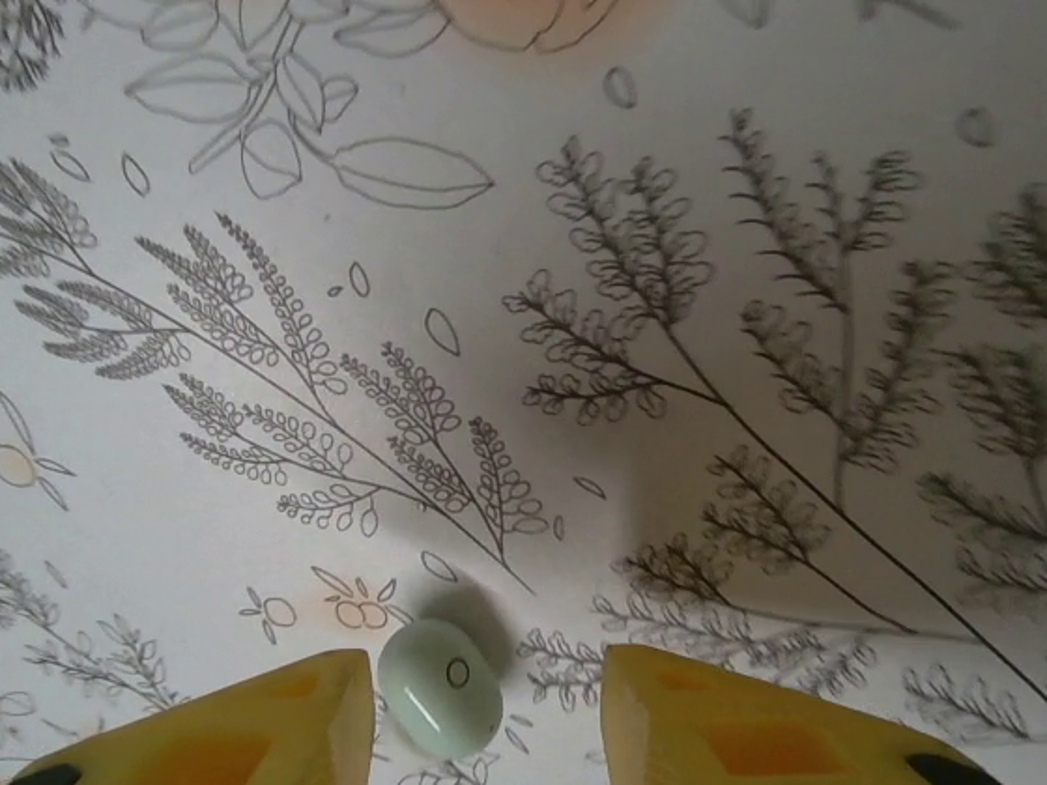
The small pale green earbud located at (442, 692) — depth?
Approximately 10.4 centimeters.
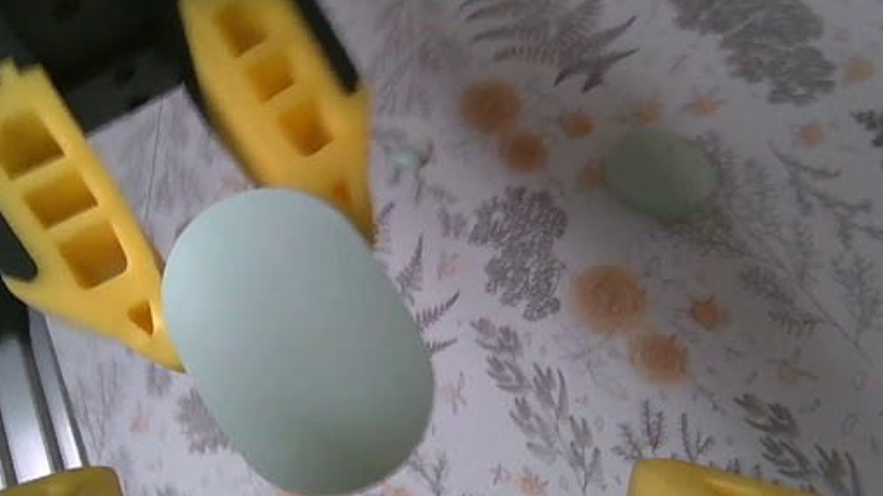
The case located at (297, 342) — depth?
Approximately 11.7 centimeters.
